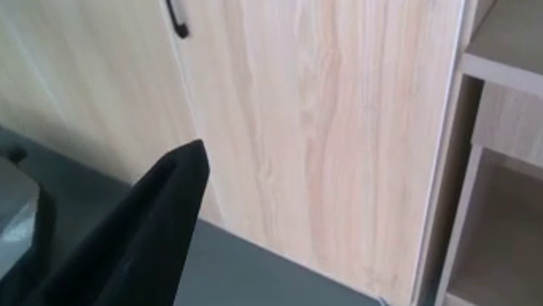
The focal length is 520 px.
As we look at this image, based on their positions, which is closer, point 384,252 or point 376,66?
point 376,66

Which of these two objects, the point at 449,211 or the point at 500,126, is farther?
the point at 449,211

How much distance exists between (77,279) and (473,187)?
0.706 m

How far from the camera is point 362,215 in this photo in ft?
2.797

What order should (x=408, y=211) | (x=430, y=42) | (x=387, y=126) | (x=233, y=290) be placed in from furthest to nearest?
1. (x=233, y=290)
2. (x=408, y=211)
3. (x=387, y=126)
4. (x=430, y=42)

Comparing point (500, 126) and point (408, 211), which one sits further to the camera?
point (408, 211)

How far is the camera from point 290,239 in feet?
3.399

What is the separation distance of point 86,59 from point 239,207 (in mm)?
382

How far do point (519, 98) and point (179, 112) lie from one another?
0.582m

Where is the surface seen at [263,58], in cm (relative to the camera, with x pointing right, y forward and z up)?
(-0.8, 73.9, 12.7)

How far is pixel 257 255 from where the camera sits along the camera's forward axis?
1.180 metres

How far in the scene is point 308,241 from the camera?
39.48 inches

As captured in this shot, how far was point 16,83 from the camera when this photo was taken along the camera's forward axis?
1224mm

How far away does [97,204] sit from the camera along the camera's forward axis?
1322 millimetres

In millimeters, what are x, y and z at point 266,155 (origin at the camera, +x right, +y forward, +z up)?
(-5, 890, -8)

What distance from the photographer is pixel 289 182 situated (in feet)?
2.969

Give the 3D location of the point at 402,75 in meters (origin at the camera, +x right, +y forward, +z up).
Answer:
(0.158, 0.623, 0.092)

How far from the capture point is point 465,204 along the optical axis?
74.0 centimetres

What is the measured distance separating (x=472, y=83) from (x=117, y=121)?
722 mm

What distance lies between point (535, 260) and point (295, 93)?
0.603 metres

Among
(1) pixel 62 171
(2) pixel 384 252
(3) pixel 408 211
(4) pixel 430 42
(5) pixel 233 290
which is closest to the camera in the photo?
(4) pixel 430 42

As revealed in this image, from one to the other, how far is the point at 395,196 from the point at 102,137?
2.246ft

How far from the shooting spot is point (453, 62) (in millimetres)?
571
